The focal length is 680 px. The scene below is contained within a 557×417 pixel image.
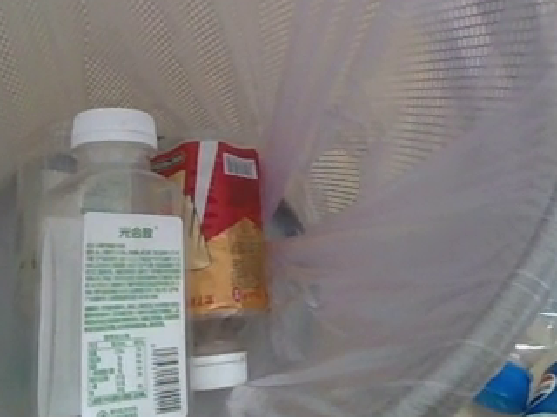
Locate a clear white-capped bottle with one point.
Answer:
[119,297]

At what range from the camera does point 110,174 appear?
0.310m

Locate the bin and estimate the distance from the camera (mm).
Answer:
[526,70], 179 mm

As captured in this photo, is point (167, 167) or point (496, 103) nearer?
point (496, 103)

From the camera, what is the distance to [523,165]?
0.164m

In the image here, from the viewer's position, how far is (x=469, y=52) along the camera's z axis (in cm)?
21.3

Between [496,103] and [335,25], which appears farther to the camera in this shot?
[335,25]

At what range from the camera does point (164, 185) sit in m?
0.322

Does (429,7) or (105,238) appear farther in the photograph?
(105,238)

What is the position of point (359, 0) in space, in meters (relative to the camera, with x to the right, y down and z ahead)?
(0.032, -0.082, 0.259)

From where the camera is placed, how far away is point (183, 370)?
0.959 ft

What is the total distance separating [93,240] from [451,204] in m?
0.156

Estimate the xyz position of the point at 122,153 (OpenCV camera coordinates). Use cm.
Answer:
(-7.1, -2.6, 31.6)

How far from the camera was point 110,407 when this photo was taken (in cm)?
27.5

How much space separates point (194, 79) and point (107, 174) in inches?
2.84

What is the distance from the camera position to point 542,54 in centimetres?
17.1

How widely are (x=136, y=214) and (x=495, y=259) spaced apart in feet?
0.638

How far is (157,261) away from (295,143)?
90 millimetres

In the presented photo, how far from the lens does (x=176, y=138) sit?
0.377 metres
